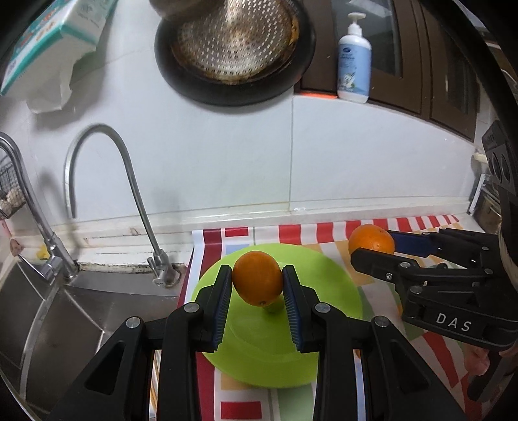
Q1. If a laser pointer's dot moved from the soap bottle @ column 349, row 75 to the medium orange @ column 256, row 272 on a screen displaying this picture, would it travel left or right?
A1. Left.

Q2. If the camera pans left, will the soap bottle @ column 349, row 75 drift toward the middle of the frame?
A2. No.

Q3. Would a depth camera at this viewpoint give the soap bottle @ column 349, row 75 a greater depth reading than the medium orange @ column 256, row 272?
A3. Yes.

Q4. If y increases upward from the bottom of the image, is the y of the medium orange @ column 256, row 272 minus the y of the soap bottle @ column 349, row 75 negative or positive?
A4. Negative.

